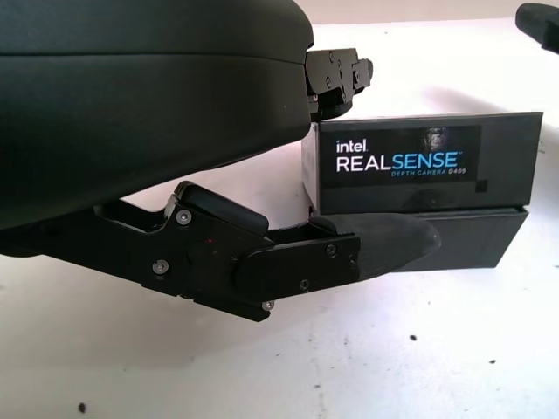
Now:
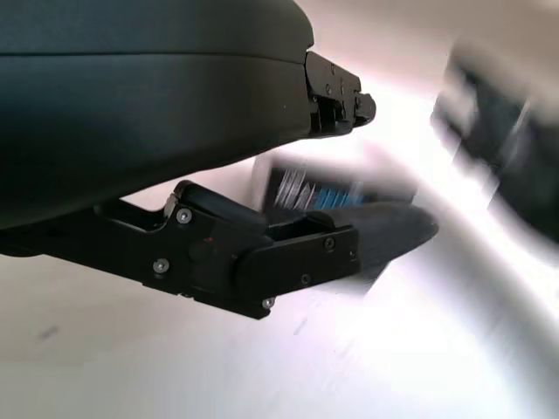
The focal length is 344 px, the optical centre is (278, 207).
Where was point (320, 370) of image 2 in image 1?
[451, 399]
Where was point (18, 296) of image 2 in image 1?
[46, 362]
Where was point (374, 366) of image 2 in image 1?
[534, 380]
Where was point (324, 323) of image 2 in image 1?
[437, 326]
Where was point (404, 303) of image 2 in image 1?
[548, 275]
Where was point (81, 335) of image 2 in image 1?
[120, 401]
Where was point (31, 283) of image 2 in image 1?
[60, 342]
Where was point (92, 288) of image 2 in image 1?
[129, 335]
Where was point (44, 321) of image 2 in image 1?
[75, 390]
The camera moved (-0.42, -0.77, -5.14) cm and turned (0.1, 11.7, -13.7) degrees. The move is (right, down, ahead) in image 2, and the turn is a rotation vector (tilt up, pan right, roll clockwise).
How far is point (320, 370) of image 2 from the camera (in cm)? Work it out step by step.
Match in image 1: (451, 399)
Lens distortion: small
Corrected for the turn = (451, 399) rotated by (-0.1, -11.7, 13.7) degrees = (325, 413)
Shift in y = 413 - 370 = 43 px
Pixels from centre = 413 - 207 = 206 px
Depth = (focal length * move down - pixels from centre * move ahead) / shift = (344 * (-0.77) - 206 * (-5.14)) / 43 = (-264.88 - (-1058.84)) / 43 = 793.96 / 43 = 18.5 cm
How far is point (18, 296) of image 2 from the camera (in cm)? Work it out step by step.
Match in image 1: (46, 362)
Lens distortion: small
Corrected for the turn = (46, 362) rotated by (-0.1, -11.7, 13.7) degrees = (-114, 313)
Shift in x = -114 - 18 = -132 px
Pixels from centre = -114 - 278 = -392 px
Depth = (focal length * move right - pixels from centre * move ahead) / shift = (344 * (-0.42) - (-392) * (-5.14)) / (-132) = (-144.48 - 2014.88) / (-132) = -2159.36 / (-132) = 16.4 cm
